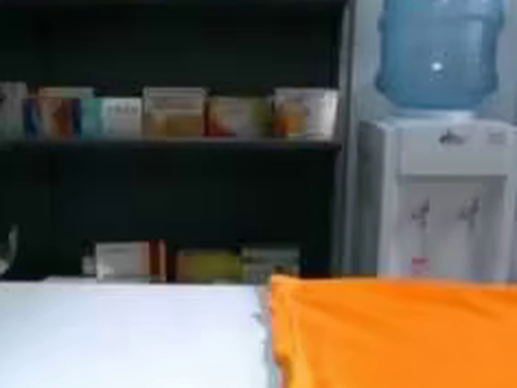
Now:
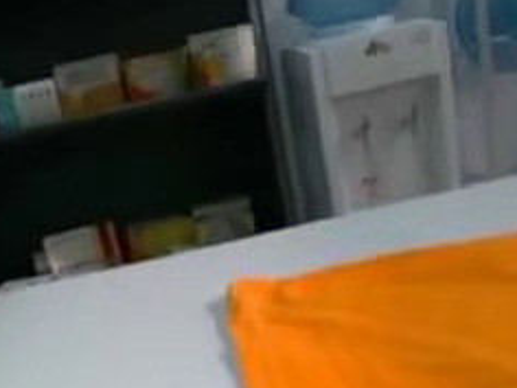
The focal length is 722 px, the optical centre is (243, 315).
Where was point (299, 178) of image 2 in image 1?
[351, 244]
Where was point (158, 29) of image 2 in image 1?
[250, 75]
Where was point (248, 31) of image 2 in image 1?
[333, 96]
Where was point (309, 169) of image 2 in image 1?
[364, 238]
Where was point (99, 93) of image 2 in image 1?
[182, 121]
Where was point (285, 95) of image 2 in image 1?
[356, 163]
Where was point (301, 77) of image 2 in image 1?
[373, 150]
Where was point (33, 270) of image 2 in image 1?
[80, 271]
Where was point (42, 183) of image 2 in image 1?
[108, 191]
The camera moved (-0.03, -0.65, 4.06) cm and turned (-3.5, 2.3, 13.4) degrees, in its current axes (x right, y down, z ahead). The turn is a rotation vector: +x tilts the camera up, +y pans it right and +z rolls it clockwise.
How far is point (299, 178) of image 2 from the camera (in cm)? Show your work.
Same point in image 1: (351, 244)
Lens distortion: small
Without the rotation = (351, 244) rotated by (3.5, -2.3, -13.4) degrees = (298, 180)
Shift in y = 180 − 178 = 2 px, too small to triangulate
Depth by eye ≈ 175.2 cm
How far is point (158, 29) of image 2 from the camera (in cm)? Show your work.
Same point in image 1: (250, 75)
Lens distortion: small
Without the rotation = (250, 75) rotated by (3.5, -2.3, -13.4) degrees = (159, 33)
Shift in y = 33 − 29 = 4 px, too small to triangulate
Depth by eye ≈ 171.6 cm
